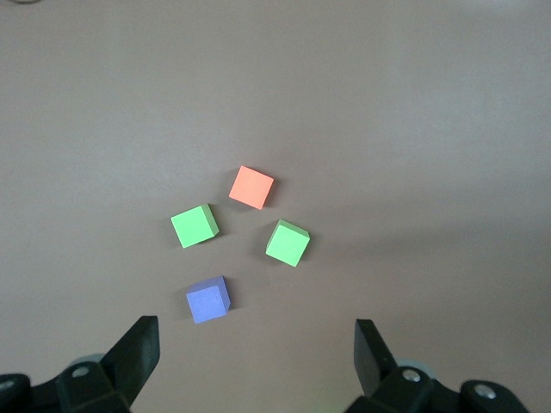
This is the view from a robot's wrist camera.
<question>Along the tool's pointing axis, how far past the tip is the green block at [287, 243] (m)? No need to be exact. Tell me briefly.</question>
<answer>Approximately 0.43 m.</answer>
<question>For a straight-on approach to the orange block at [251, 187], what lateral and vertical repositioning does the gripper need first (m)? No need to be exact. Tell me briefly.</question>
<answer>You'd go 0.04 m to the left and 0.07 m up.</answer>
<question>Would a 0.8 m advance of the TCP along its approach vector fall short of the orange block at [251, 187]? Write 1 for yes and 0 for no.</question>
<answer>0</answer>
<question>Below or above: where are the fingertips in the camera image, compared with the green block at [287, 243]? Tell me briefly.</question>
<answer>The fingertips appear below the green block at [287, 243] in the camera image.</answer>
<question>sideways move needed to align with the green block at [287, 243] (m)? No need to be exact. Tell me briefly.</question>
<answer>0.03 m to the right.</answer>
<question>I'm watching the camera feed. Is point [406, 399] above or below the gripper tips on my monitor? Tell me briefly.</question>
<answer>In the photo, point [406, 399] is below the gripper tips.</answer>
